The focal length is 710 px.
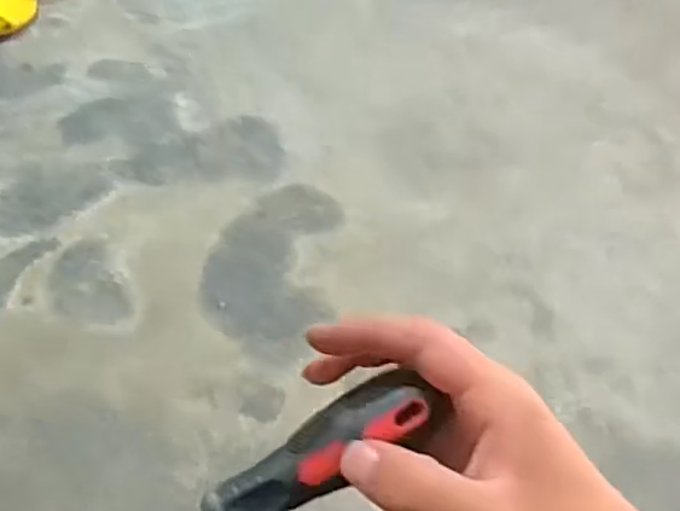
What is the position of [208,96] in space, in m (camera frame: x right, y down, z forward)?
(-0.296, -0.348, 1.573)

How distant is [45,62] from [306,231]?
0.830 m

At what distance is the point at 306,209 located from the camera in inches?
52.87

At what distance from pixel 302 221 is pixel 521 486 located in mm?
1086

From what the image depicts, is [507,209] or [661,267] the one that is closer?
[661,267]

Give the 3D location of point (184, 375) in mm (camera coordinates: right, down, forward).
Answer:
(-237, 182, 1044)

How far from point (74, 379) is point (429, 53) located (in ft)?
3.910

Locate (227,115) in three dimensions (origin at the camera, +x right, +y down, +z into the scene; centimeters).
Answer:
(-24.5, -29.6, 152.4)

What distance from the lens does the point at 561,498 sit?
0.832ft

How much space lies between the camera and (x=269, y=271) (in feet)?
4.013

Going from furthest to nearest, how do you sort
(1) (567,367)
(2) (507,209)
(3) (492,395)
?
1. (2) (507,209)
2. (1) (567,367)
3. (3) (492,395)

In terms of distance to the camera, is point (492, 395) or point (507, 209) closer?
point (492, 395)

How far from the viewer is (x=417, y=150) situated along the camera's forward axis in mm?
1446

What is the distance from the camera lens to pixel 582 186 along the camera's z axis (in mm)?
1524

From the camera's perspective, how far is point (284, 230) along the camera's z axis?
1300mm

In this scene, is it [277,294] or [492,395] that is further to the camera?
[277,294]

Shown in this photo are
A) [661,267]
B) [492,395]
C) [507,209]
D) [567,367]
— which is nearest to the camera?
[492,395]

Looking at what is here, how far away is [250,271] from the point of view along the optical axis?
3.988 feet

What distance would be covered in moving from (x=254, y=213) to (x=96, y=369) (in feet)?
1.457

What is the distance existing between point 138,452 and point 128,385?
0.100m

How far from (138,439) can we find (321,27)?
4.016ft

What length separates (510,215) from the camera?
4.724 ft

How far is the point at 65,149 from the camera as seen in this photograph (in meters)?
1.397
